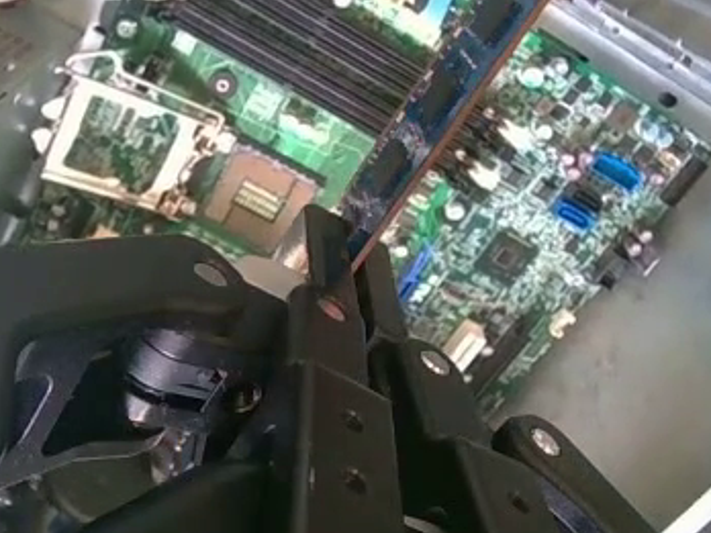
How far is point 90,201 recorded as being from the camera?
0.35 metres

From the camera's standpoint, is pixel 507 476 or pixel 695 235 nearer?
pixel 507 476

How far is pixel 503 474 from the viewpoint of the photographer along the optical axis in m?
0.10

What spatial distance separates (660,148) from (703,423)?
117mm

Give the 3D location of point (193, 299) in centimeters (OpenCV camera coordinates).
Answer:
(-2.2, 0.4, 10.9)

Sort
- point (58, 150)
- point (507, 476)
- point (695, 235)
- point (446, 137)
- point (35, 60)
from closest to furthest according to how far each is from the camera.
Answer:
point (507, 476) < point (446, 137) < point (35, 60) < point (58, 150) < point (695, 235)

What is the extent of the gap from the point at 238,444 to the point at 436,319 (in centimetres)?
28.5

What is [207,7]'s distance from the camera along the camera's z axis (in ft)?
1.02

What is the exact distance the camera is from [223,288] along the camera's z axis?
11.6cm

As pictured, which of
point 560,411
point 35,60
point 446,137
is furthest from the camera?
point 560,411

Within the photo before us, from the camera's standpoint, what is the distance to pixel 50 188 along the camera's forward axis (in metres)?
0.35

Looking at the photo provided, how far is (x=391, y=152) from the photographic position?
155mm

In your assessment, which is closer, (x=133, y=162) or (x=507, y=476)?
(x=507, y=476)

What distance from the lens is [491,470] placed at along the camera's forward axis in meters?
0.09

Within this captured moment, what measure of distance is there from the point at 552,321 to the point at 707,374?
95mm

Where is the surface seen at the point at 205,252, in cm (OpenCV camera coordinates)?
(-2.3, -0.2, 12.0)

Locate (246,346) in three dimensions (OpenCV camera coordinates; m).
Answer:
(-0.016, 0.011, 0.115)

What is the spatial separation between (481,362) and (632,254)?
84mm

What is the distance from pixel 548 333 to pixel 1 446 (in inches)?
13.51

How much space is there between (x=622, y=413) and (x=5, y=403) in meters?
0.30

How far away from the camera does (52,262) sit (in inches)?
3.78

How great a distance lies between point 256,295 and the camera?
124 mm

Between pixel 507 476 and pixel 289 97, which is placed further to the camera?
pixel 289 97
